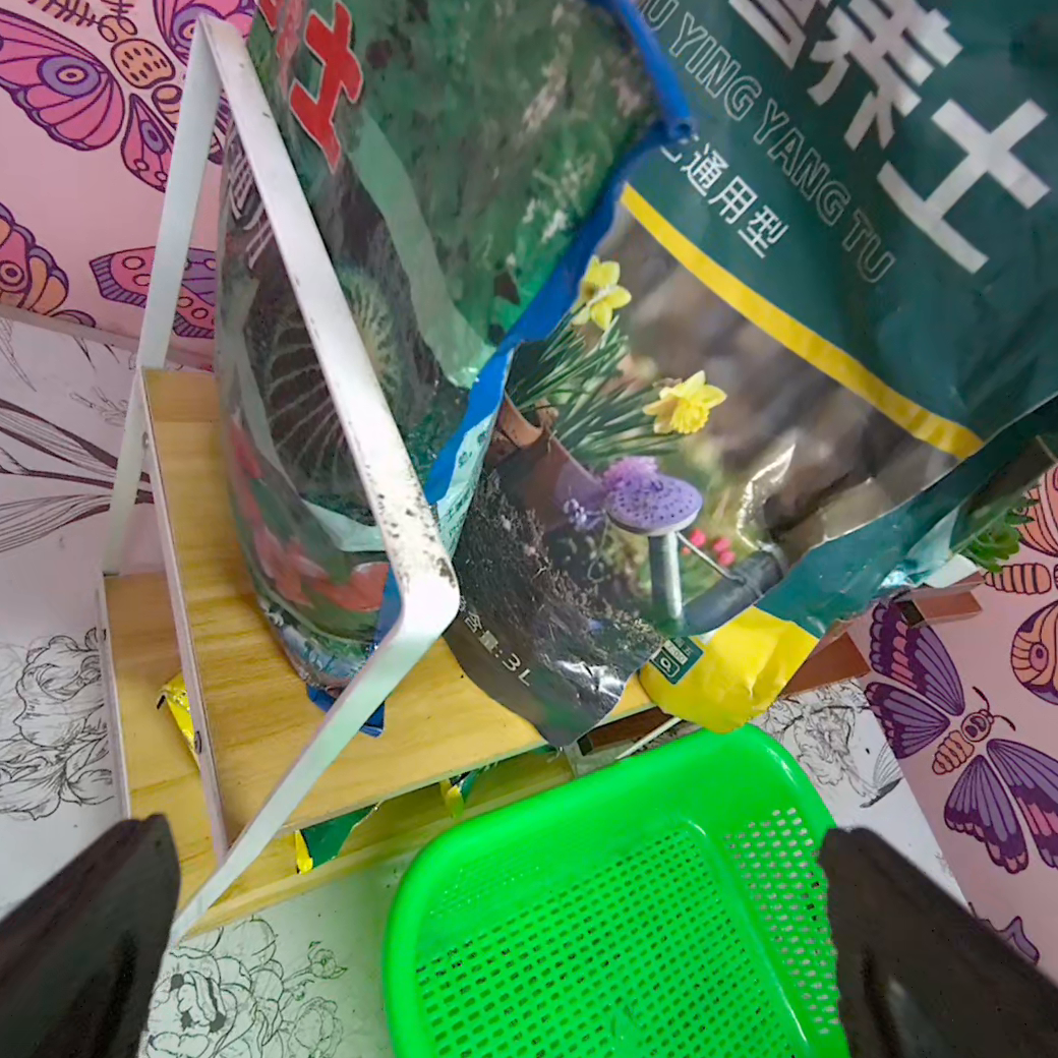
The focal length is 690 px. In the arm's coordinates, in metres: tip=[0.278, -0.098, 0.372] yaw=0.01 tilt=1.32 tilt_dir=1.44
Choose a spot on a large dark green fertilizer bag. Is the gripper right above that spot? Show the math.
Large dark green fertilizer bag: at (1020, 90)
Where the gripper would land: below the image
Gap right in the image ≈ 0.073 m
Gap up in the image ≈ 0.127 m
Image right, in the arm's axes = (cos(yaw), sin(yaw)) = (cos(0.01), sin(0.01)) = (1.000, 0.010)
Image up, in the arm's axes = (-sin(yaw), cos(yaw)) = (-0.010, 1.000)
Move = gap right × image right + gap up × image up = 0.073 × (1.000, 0.010) + 0.127 × (-0.010, 1.000) = (0.072, 0.128) m
New position = tip + move = (0.278, -0.098) + (0.072, 0.128) = (0.350, 0.030) m
Length of the move = √(0.072² + 0.128²) = 0.147 m
Lined up (within 0.02 m)? 0.147 ≥ 0.02, so no
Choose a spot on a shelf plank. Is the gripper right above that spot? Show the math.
Shelf plank: at (451, 729)
Where the gripper would land: below the image
Gap right in the image ≈ 0.061 m
Gap up in the image ≈ 0.104 m
Image right, in the arm's axes = (cos(yaw), sin(yaw)) = (cos(0.01), sin(0.01)) = (1.000, 0.010)
Image up, in the arm's axes = (-sin(yaw), cos(yaw)) = (-0.010, 1.000)
Move = gap right × image right + gap up × image up = 0.061 × (1.000, 0.010) + 0.104 × (-0.010, 1.000) = (0.060, 0.105) m
New position = tip + move = (0.278, -0.098) + (0.060, 0.105) = (0.338, 0.007) m
Length of the move = √(0.060² + 0.105²) = 0.121 m
Lined up (within 0.02 m)? 0.121 ≥ 0.02, so no
